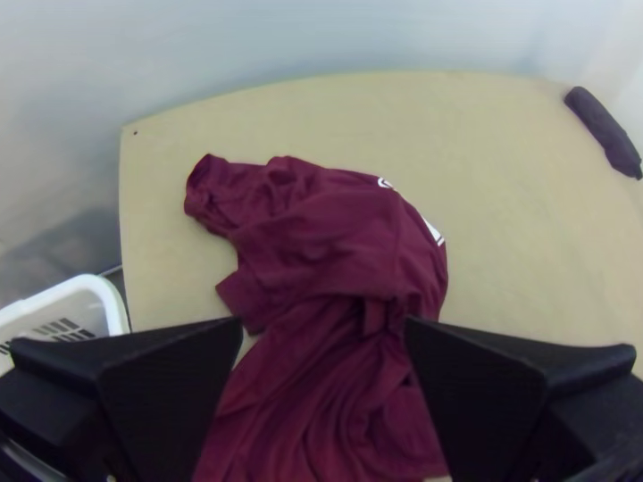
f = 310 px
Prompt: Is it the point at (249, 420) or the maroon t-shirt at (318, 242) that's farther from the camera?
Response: the maroon t-shirt at (318, 242)

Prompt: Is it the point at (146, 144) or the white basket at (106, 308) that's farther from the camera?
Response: the point at (146, 144)

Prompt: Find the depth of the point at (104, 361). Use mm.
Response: approx. 45 millimetres

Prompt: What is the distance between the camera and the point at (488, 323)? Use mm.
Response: approx. 291 millimetres

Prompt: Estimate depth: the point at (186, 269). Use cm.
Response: approx. 28.9 centimetres

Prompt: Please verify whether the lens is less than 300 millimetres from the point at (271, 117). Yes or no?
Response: no

